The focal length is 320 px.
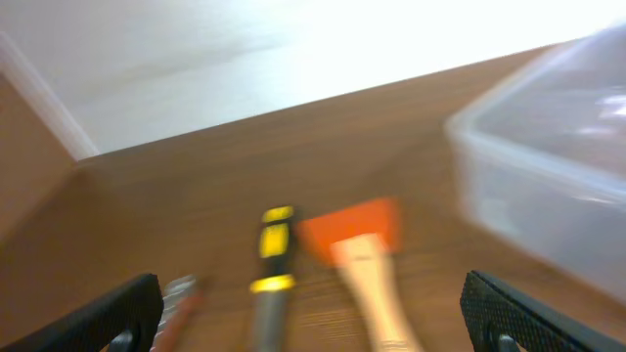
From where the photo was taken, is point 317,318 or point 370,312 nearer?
point 370,312

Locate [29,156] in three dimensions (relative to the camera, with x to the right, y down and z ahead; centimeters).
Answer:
(-52.1, -3.8, 57.4)

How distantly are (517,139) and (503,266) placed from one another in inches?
7.10

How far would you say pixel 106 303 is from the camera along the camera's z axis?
72 millimetres

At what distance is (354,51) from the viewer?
55.5 centimetres

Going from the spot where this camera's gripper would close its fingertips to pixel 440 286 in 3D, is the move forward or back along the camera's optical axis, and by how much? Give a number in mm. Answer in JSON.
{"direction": "forward", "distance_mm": 154}

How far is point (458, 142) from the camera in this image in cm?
38.9

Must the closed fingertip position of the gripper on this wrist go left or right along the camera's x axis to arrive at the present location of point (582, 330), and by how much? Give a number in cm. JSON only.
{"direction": "right", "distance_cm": 5.3}

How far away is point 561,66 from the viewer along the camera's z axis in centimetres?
45.3

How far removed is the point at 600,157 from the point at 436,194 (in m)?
0.16

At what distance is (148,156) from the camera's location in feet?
2.01

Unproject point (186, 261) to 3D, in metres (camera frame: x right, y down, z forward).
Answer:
(-0.142, 0.092, 0.349)

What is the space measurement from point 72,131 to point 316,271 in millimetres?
645

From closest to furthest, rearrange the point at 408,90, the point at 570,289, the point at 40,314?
the point at 570,289 → the point at 40,314 → the point at 408,90

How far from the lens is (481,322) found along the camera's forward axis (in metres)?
0.09

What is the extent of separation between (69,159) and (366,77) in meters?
0.62

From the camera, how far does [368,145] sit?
438 mm

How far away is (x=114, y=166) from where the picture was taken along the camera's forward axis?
0.62 meters

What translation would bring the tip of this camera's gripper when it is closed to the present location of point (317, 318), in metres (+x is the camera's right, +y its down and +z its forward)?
(0.003, 0.080, 0.160)

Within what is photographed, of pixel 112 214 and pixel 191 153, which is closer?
pixel 112 214

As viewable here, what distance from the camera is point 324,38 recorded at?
54.3 centimetres

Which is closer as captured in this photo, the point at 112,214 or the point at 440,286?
the point at 440,286

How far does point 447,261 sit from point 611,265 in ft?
0.36

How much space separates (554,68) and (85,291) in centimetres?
68.1

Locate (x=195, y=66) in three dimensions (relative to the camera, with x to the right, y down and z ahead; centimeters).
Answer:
(-21.7, -20.3, 57.4)

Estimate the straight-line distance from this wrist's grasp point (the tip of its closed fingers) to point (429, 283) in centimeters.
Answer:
19.0

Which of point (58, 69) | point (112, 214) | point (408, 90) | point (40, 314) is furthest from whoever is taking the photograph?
point (58, 69)
